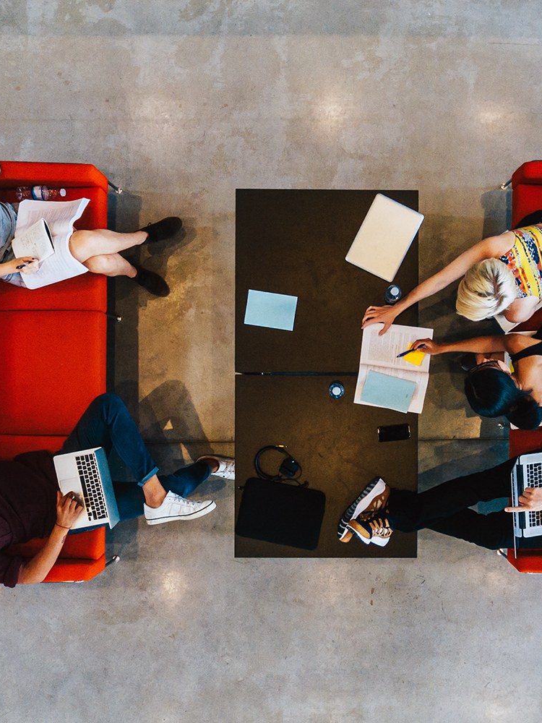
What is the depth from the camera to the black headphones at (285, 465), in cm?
243.4
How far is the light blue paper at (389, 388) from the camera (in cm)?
245.7
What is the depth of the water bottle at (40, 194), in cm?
274.2
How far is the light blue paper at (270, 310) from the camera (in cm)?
247.7
